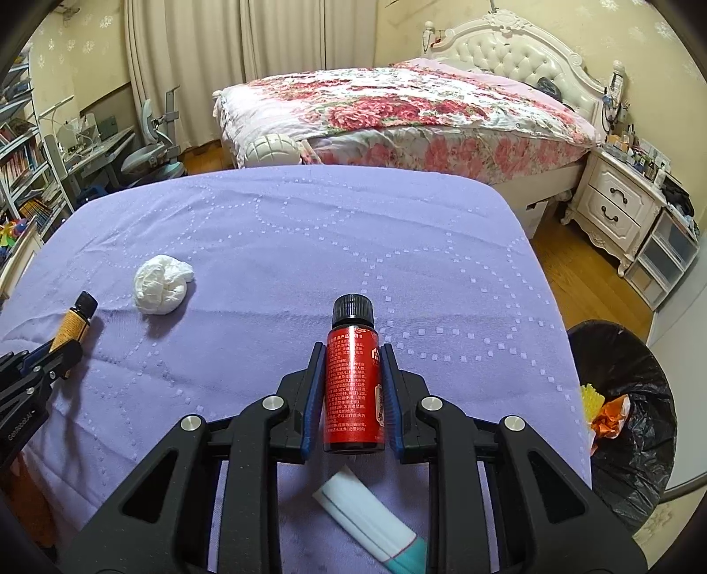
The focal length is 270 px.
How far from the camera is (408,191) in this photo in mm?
252

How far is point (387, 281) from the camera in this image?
0.572 feet

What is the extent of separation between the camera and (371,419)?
93mm

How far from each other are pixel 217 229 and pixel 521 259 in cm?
25.9

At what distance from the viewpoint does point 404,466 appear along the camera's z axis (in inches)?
4.01

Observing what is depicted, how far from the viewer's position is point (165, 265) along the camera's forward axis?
15.0cm

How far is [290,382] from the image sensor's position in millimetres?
91

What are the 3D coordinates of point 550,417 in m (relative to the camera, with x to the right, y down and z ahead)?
(0.105, 0.071, 0.105)

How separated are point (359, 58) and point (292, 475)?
328.4cm

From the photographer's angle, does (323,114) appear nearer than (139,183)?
Yes

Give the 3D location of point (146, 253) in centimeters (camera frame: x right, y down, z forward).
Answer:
(-20.1, -3.1, 20.6)

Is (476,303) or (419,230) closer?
(476,303)

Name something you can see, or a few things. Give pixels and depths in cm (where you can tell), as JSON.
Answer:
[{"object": "floral bed", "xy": [397, 109], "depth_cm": 50.5}, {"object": "purple quilted cover", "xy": [282, 247], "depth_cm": 20.0}, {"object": "red bottle", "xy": [353, 388], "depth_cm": 9.9}, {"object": "black-lined trash bin", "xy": [637, 397]}, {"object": "white nightstand", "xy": [619, 207]}]

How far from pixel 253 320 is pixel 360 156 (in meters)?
0.421

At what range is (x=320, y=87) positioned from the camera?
2.537 ft

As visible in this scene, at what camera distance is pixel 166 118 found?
143.7cm

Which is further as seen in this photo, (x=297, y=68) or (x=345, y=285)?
(x=297, y=68)

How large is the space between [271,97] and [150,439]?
0.864 meters
